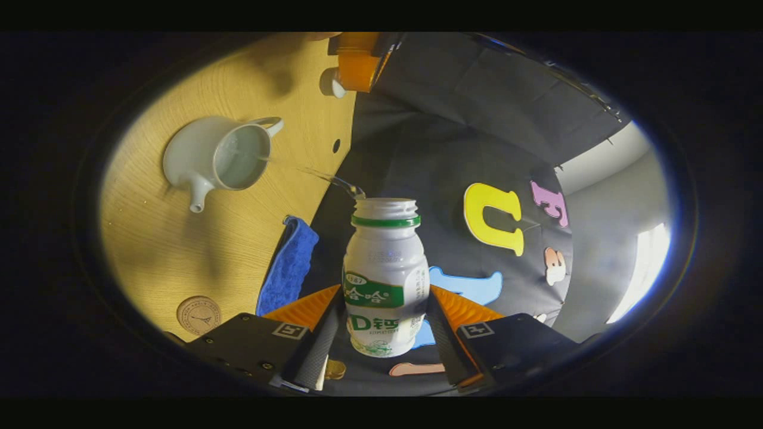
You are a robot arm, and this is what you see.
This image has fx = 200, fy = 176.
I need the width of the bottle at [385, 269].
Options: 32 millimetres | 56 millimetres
56 millimetres

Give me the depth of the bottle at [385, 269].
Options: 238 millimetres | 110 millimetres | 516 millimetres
110 millimetres

